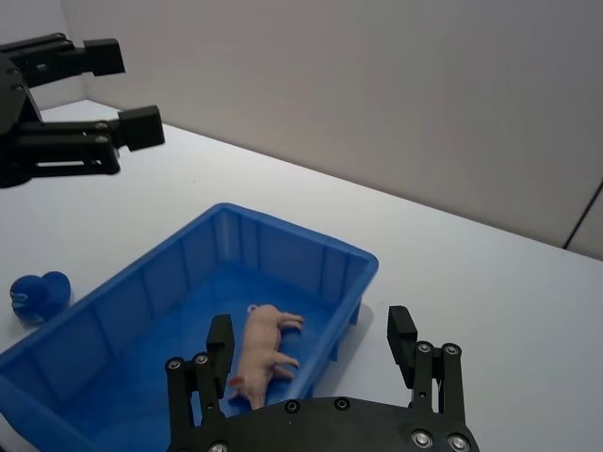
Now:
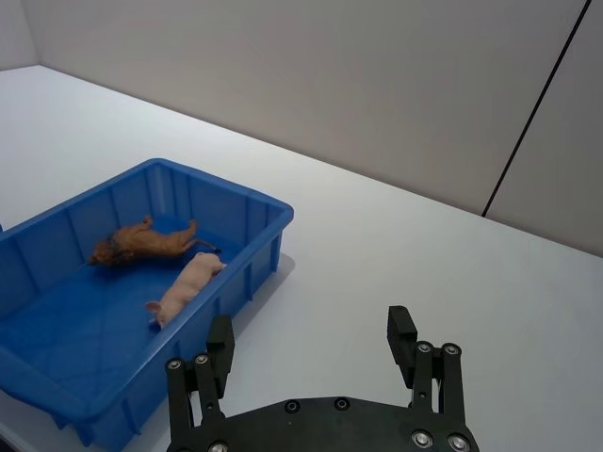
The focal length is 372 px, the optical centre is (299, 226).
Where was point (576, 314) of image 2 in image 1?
out of view
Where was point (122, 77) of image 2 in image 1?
[169, 110]
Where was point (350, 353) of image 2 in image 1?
hidden
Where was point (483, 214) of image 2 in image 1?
[565, 246]
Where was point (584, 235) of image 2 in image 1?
out of view
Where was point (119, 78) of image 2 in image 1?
[165, 111]
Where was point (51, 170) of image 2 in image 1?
[109, 213]
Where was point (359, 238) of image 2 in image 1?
[437, 281]
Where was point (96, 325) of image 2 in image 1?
hidden
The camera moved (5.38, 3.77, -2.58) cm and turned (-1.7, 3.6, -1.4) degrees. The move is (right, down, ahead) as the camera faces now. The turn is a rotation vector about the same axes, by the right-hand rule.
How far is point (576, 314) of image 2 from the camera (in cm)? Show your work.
Same point in image 1: out of view, so can't triangulate
Estimated depth ≈ 38.9 cm
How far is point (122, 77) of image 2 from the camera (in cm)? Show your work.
Same point in image 1: (169, 110)
Lens distortion: small
Without the rotation = (169, 110) rotated by (1.7, -3.6, 1.4) degrees = (144, 91)
Shift in x = 144 − 122 = 22 px
Pixels from centre = 144 − 299 = -155 px
Depth = (focal length × move right − pixels from centre × move ahead) / shift = (372 × 5.38 − (-155) × (-2.58)) / 22 = (2001.36 − 399.9) / 22 = 1601.46 / 22 = 72.8 cm
